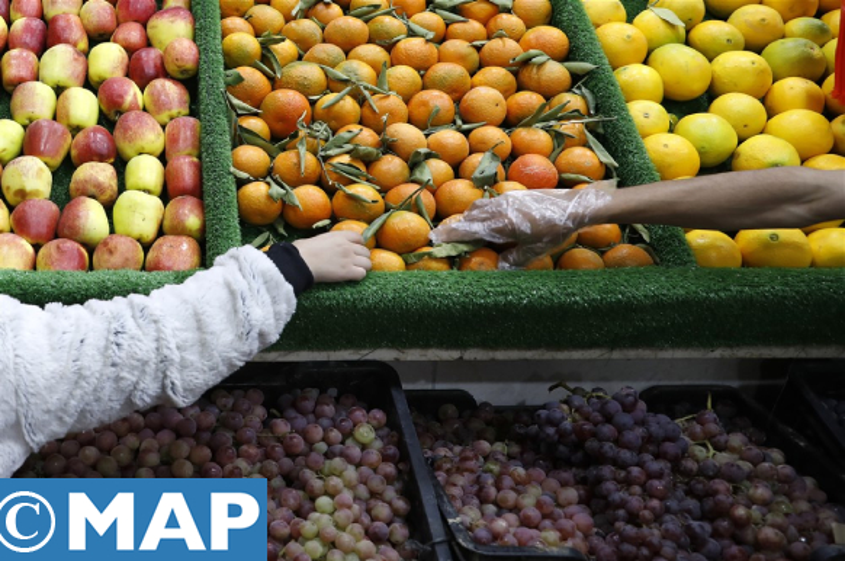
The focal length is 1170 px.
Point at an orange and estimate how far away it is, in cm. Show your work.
Position in the image: (402, 233)
Opposite edges: (376, 239), (430, 227)
Size in pixels = sqrt((430 - 376)**2 + (239 - 227)**2) = 55 px
Actual size ~ 6.1 cm
Distance from the camera = focal length * actual size / size in pixels = 1170 * 6.1 / 55 = 129.8 cm
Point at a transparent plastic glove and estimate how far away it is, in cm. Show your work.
Position in the image: (526, 221)
Opposite edges: (431, 240), (609, 201)
Size in pixels = sqrt((609 - 431)**2 + (240 - 201)**2) = 182 px
Actual size ~ 20.0 cm
Distance from the camera = focal length * actual size / size in pixels = 1170 * 20.0 / 182 = 128.6 cm
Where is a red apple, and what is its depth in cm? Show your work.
Position in the image: (174, 253)
Opposite edges: (147, 256), (201, 252)
Size in pixels = sqrt((201 - 147)**2 + (256 - 252)**2) = 54 px
Actual size ~ 5.9 cm
Distance from the camera = focal length * actual size / size in pixels = 1170 * 5.9 / 54 = 127.8 cm
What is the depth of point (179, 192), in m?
1.359
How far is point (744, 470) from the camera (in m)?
1.159
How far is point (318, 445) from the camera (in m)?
1.145
